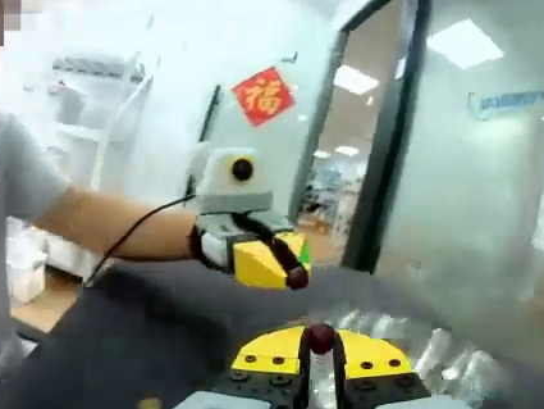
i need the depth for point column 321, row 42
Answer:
Estimated at 1.8 m.
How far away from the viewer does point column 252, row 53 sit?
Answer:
Around 1.8 m.
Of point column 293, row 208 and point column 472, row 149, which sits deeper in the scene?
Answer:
It would be point column 293, row 208.
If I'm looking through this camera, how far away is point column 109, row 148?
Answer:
The depth is 1.8 m.
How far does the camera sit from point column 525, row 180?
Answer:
Looks like 0.4 m.
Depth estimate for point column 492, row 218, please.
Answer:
Depth: 0.5 m.
